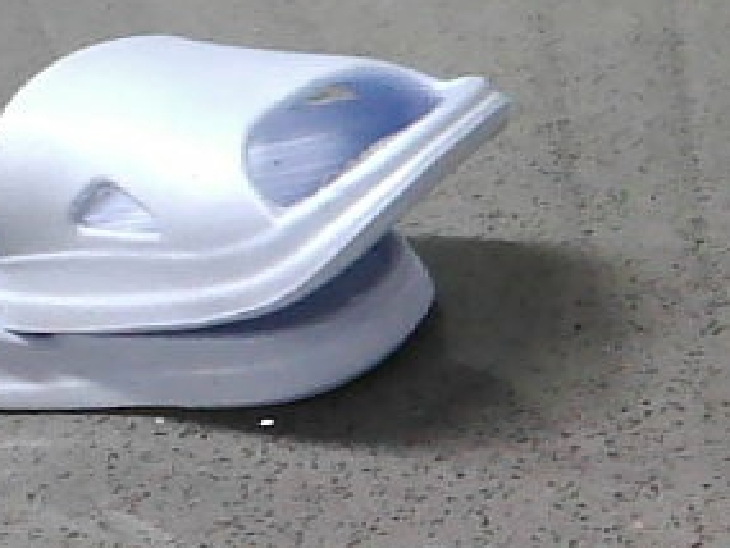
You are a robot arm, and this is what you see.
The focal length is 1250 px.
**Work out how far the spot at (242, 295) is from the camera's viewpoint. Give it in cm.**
31.0cm

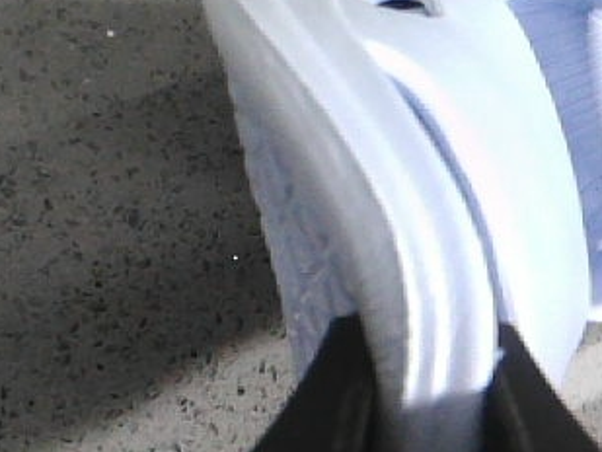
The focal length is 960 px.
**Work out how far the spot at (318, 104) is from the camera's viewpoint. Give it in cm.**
10.6cm

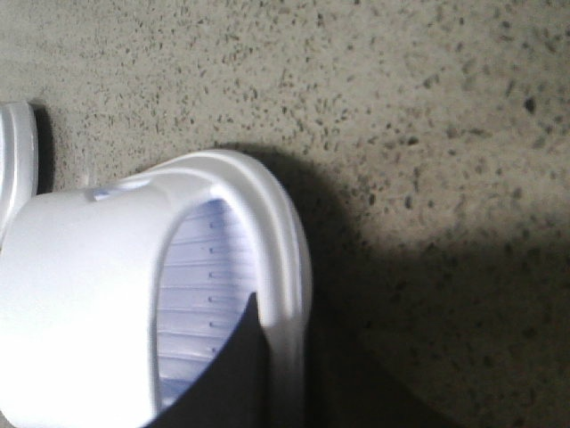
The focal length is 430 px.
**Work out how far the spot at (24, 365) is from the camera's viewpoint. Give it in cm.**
13.5cm

